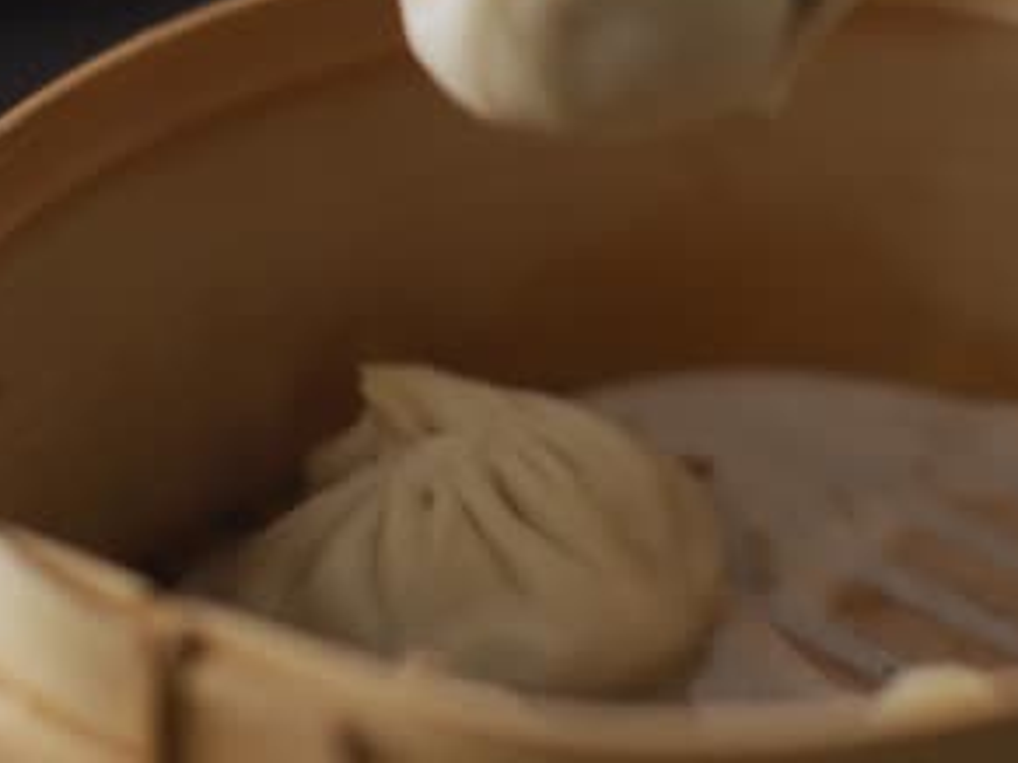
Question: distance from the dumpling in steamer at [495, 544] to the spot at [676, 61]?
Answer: approx. 3.3 inches

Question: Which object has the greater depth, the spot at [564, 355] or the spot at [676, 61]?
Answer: the spot at [564, 355]

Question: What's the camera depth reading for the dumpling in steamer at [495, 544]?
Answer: approx. 17.7 inches

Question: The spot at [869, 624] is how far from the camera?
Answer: approx. 18.3 inches

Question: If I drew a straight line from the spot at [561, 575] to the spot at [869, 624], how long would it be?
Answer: approx. 1.6 inches

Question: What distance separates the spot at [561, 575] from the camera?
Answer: approx. 17.5 inches

